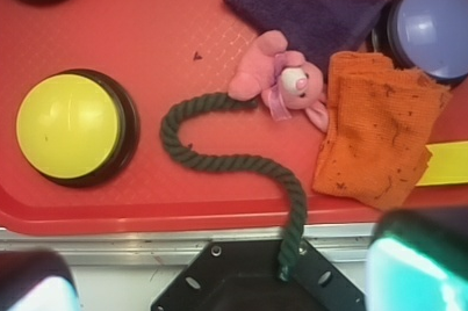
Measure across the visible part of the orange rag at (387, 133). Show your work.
Physical size: about 6.7 cm
Endpoints: (330, 117), (425, 144)
Size in the image = sqrt((425 - 330)^2 + (144 - 117)^2) = 99 px
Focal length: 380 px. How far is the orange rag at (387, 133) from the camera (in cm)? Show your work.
Distance from the camera = focal length * physical size / size in the image = 380 * 6.7 / 99 = 25.7 cm
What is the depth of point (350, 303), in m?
0.274
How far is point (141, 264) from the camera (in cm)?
30.2
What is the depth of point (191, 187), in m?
0.300
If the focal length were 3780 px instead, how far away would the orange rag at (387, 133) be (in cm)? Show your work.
Distance from the camera = focal length * physical size / size in the image = 3780 * 6.7 / 99 = 255.8 cm
